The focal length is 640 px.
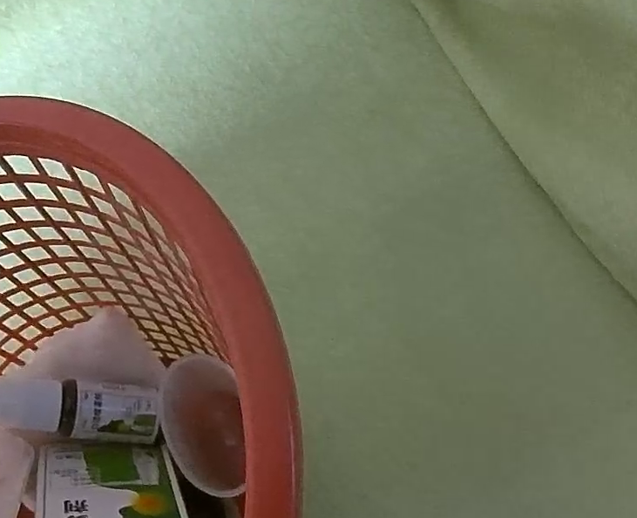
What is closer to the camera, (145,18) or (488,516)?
(488,516)

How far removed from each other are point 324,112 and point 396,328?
136 mm

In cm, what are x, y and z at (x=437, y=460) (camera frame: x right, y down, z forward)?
(5.9, 9.3, 29.4)

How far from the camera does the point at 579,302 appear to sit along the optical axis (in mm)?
323

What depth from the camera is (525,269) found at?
0.331 m

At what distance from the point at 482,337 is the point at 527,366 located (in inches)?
1.08

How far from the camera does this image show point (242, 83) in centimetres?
38.6

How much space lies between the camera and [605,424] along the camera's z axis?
29.7 centimetres

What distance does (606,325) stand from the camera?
317 millimetres

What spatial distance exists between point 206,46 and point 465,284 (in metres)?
0.218

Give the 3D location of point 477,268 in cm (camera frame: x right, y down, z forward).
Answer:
(8.3, 0.3, 33.2)

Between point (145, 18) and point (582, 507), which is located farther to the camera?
point (145, 18)

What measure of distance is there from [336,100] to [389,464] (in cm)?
20.8

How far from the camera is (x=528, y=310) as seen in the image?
0.322 m

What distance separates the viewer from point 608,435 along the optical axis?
0.969 ft

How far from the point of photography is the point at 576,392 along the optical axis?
0.304 m

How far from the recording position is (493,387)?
306 mm

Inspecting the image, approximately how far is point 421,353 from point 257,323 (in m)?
0.213

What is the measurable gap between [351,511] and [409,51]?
26.5cm

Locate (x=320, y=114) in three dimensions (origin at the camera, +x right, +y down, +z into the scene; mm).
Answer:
(3, -85, 373)
